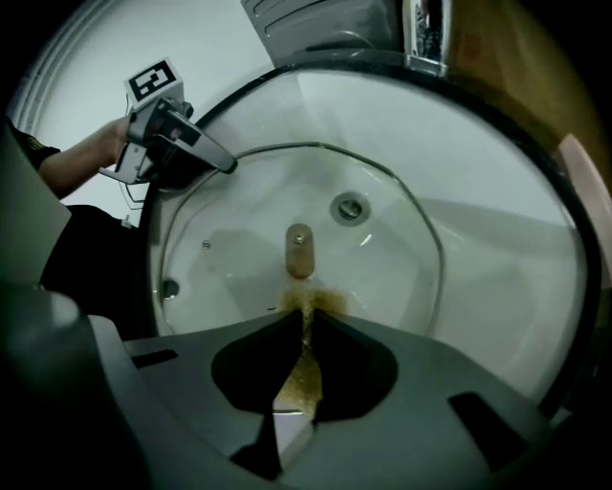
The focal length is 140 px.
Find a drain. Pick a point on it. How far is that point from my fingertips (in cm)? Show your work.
Where the fingertips would meet: at (299, 310), depth ≈ 10.7 cm
Drain: at (349, 208), depth ≈ 21.0 cm
Ahead = object depth - fingertip depth = 21.0 - 10.7 = 10.3 cm
Right of the fingertips ≈ 7.0 cm
Down from the fingertips ≈ -10.5 cm
Total distance = √(ahead² + right² + down²) = √(10.3² + 7.0² + (-10.5)²) = 16.3 cm
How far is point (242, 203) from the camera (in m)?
0.216
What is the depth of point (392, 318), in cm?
14.2
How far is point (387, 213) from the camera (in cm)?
18.3
